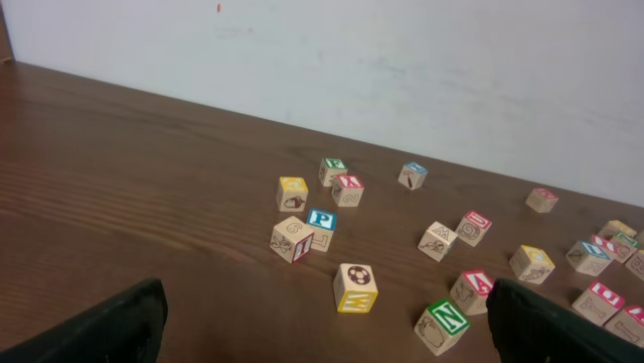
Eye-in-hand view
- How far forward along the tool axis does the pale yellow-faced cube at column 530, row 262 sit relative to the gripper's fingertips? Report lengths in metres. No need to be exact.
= 0.22
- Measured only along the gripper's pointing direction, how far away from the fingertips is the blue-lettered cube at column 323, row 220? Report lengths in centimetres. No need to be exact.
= 22
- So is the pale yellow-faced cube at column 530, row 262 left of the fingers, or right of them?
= right
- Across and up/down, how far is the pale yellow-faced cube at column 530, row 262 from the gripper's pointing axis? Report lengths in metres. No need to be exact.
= 0.24 to the right, then 0.17 down
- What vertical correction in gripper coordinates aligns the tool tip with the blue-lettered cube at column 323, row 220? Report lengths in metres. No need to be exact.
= 0.12 down
